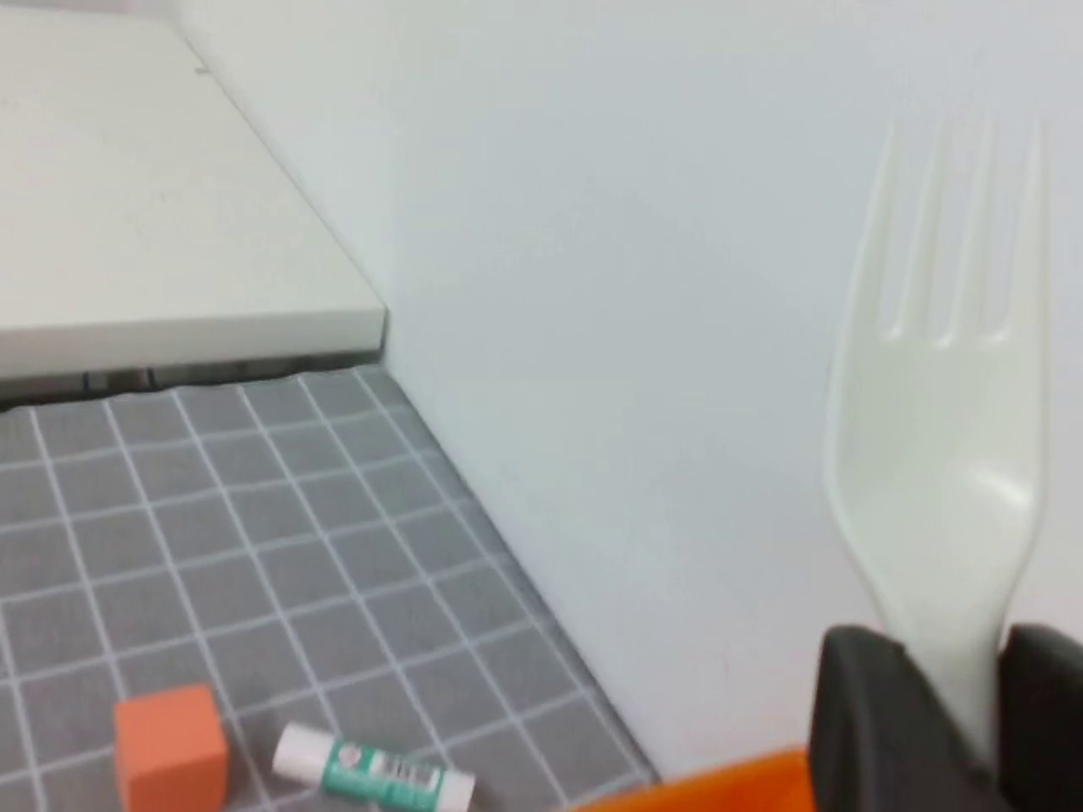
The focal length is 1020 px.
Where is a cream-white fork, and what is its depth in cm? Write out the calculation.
Position in the image: (938, 455)
Endpoints: (827, 441), (1045, 447)
Apparent span = √((1045 - 827)² + (447 - 441)²) = 218 px
Physical span ≈ 2.8 cm
Distance = focal length · physical span / apparent span = 1020 · 2.8 / 218 = 13.1 cm
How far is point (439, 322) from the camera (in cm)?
66.5
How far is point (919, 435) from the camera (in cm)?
13.7
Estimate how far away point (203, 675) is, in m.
0.48
